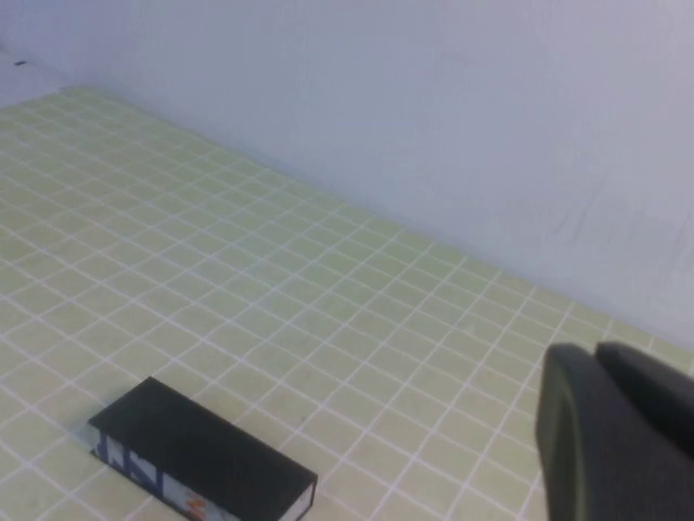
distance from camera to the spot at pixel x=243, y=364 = 650 mm
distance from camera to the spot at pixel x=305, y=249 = 832 mm
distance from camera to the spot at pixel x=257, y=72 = 903 mm
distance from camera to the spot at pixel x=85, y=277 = 718 mm
